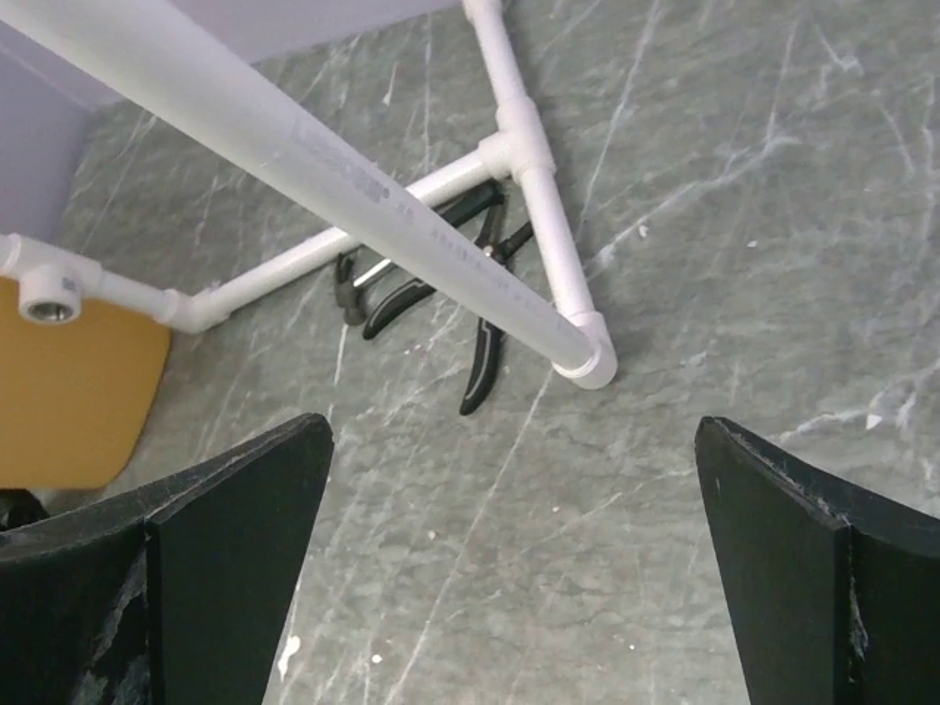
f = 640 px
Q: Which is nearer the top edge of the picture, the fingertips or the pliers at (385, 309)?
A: The pliers at (385, 309) is nearer the top of the picture than the fingertips.
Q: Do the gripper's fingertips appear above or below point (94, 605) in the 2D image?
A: In the 2D image, the gripper's fingertips are above point (94, 605).
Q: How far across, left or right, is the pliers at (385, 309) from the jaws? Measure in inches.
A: 4.7 inches to the left, roughly.
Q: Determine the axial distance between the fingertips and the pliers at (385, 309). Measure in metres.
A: The pliers at (385, 309) is 0.279 metres ahead.
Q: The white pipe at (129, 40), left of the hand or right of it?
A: The white pipe at (129, 40)? left.
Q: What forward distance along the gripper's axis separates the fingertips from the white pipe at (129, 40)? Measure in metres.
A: 0.065 metres from the fingertips.
